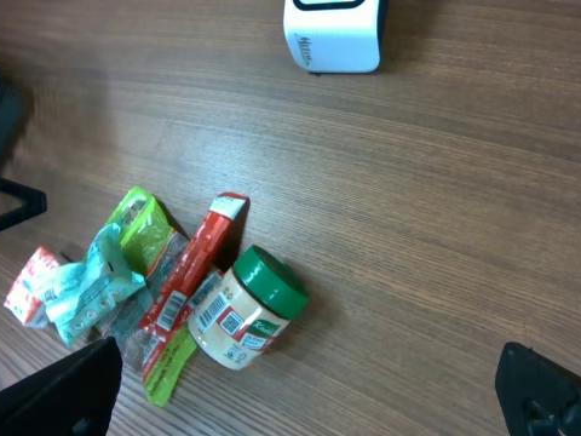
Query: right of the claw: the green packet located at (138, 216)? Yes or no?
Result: no
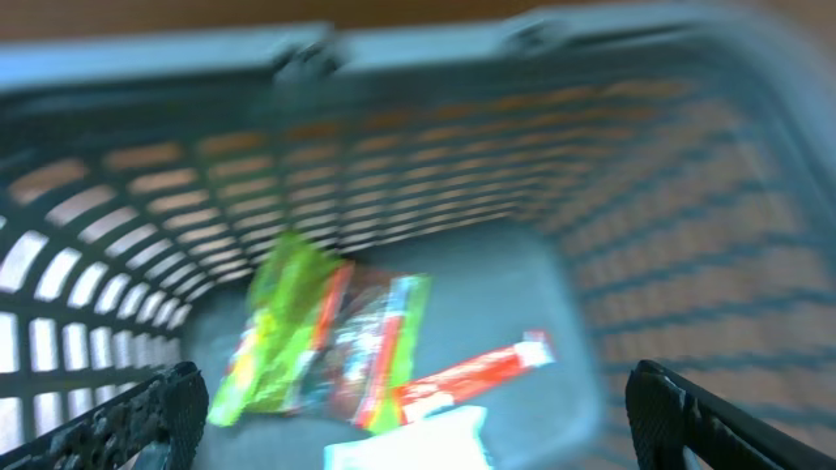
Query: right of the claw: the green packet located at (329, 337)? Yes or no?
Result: no
